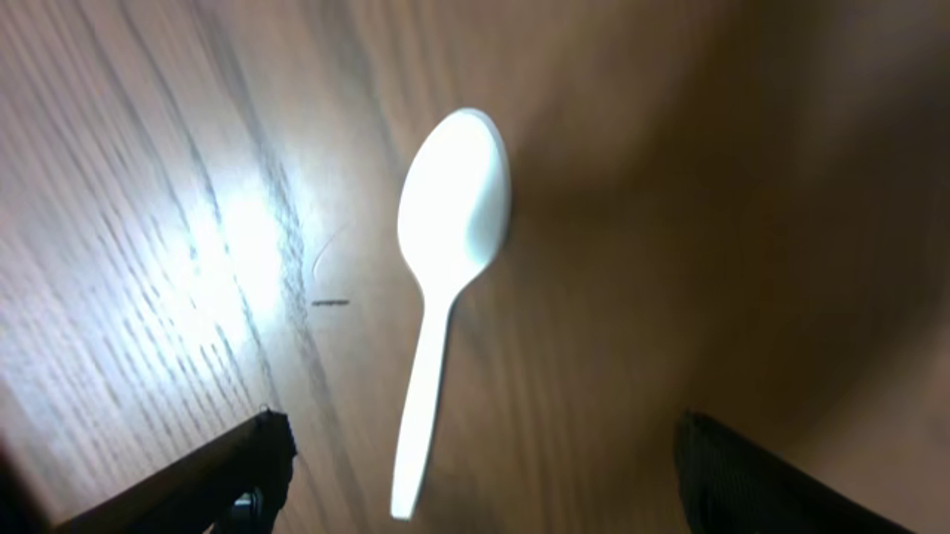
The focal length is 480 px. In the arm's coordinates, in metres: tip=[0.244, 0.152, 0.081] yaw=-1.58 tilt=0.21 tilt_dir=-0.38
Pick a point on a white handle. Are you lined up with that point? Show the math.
White handle: pixel (417, 424)
Spot straight below the gripper: (458, 294)
Error right in the image ≈ -0.015 m
Error up in the image ≈ -0.057 m
Image right, in the arm's axes = (cos(yaw), sin(yaw)) = (cos(-1.58), sin(-1.58)) = (-0.009, -1.000)
Image up, in the arm's axes = (-sin(yaw), cos(yaw)) = (1.000, -0.009)
Move = error right × image right + error up × image up = -0.015 × (-0.009, -1.000) + (-0.057) × (1.000, -0.009) = (-0.057, 0.016) m
Goal = tip + move = (0.244, 0.152) + (-0.057, 0.016) = (0.187, 0.168) m
Distance to move = √((-0.057)² + 0.016²) = 0.059 m
Lined up (within 0.02 m)? 0.059 ≥ 0.02, so no
